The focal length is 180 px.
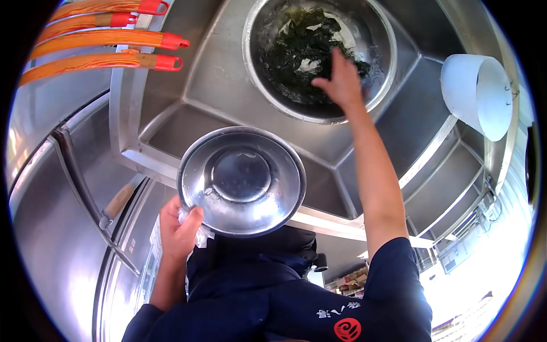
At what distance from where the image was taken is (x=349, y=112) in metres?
0.34

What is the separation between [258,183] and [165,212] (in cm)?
16.3

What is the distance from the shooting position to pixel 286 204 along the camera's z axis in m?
0.28

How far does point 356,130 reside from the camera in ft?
1.11

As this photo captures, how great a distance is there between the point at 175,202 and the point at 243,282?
7.65 inches

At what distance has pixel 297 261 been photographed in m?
0.45

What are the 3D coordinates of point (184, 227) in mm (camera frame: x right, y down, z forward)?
(-130, 91, 225)

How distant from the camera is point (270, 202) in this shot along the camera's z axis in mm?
307

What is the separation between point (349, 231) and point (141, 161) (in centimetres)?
58.7

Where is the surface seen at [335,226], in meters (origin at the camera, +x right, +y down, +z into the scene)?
(0.182, 0.173, 0.463)

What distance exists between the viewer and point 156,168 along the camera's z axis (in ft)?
1.03

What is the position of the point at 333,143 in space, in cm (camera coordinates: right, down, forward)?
(23.6, -8.8, 64.7)

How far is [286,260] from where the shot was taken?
17.25 inches

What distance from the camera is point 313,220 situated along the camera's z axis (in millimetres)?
446

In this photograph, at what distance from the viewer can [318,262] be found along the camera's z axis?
2.13 m
